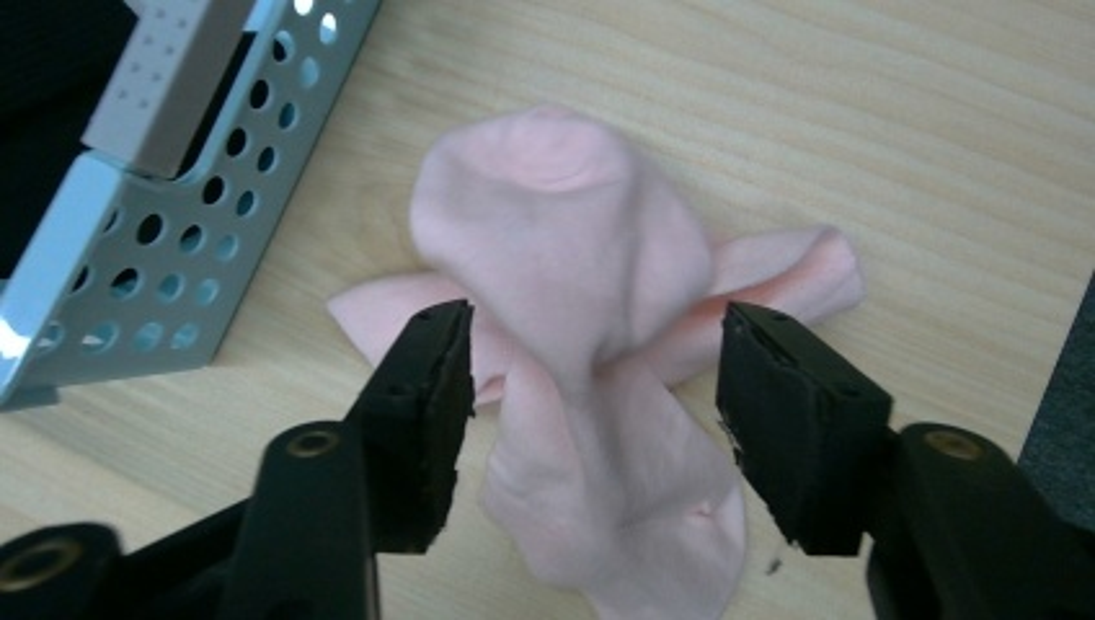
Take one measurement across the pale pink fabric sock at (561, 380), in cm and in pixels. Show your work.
Real size ≈ 12.1 cm
Endpoints: (498, 520), (656, 172)
Apparent size = √((656 − 498)² + (520 − 172)²) = 382 px
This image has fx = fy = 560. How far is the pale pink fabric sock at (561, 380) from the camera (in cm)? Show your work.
Depth = focal length × real size ÷ apparent size = 560 × 12.1 ÷ 382 = 17.7 cm
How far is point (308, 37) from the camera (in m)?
0.164
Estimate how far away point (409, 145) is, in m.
0.192
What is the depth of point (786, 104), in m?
0.184
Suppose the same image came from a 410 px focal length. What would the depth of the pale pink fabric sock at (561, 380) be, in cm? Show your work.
Depth = focal length × real size ÷ apparent size = 410 × 12.1 ÷ 382 = 13.0 cm
